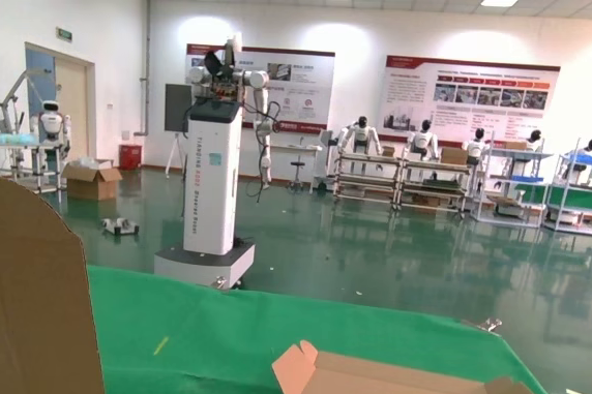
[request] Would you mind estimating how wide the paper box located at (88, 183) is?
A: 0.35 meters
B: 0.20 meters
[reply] A
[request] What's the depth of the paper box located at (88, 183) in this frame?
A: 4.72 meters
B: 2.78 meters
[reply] A
